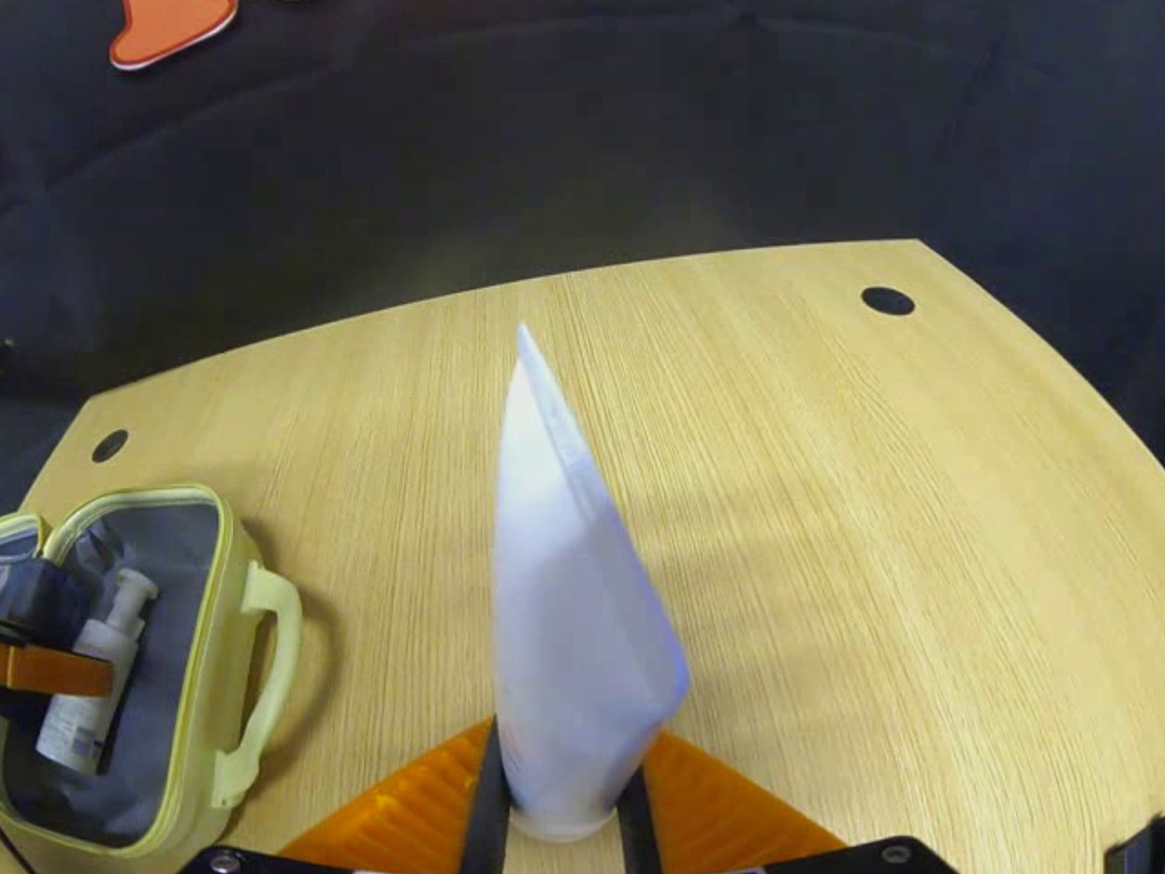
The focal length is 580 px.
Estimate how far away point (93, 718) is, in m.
0.266
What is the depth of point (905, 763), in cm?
22.7
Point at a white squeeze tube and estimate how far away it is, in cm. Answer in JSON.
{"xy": [588, 649], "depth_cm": 8.3}
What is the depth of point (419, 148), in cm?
41.5
